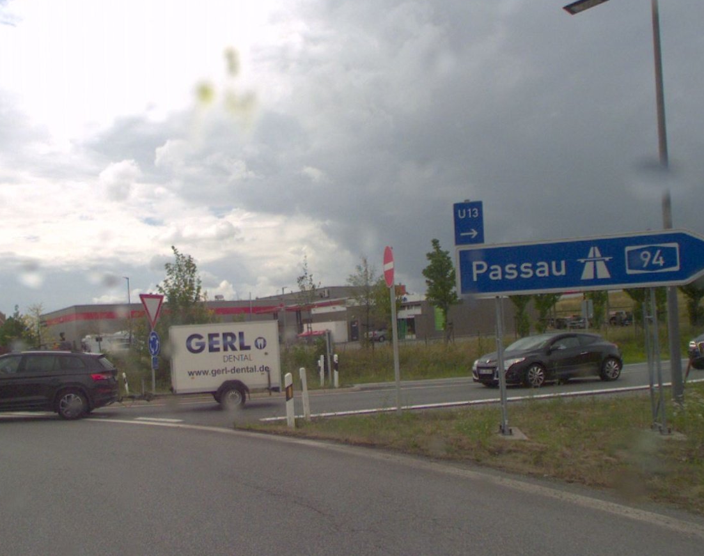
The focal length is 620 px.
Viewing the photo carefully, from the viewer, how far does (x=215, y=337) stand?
1458cm

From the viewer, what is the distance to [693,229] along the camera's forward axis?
9773 millimetres

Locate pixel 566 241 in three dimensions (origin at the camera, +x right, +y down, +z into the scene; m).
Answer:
(2.89, -0.46, 9.74)

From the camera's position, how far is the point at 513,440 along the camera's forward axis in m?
8.99

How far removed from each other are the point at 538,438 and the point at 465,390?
777 centimetres

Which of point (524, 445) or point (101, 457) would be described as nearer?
point (101, 457)

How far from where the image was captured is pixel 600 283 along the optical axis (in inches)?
380

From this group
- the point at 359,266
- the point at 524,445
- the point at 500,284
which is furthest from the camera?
the point at 359,266

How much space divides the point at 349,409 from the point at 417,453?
4883mm

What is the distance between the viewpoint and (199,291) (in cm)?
3259

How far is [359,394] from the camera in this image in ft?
55.5

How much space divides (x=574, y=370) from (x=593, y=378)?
67.0 inches

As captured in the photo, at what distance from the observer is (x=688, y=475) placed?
6840mm

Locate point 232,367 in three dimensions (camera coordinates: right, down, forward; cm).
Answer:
(-293, 212, 1460)

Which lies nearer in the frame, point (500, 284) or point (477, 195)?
point (500, 284)

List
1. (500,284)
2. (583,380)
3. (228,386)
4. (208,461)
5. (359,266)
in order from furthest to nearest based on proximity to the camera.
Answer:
(359,266) > (583,380) > (228,386) > (500,284) > (208,461)

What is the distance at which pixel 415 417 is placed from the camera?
11371mm

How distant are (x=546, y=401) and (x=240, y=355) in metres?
6.64

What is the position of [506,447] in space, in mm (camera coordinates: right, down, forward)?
(1935, 2218, 8632)

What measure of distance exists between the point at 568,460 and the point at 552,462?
16cm

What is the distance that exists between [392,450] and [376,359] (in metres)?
24.1

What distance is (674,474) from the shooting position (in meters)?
6.94

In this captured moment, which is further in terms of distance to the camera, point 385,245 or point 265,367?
point 265,367
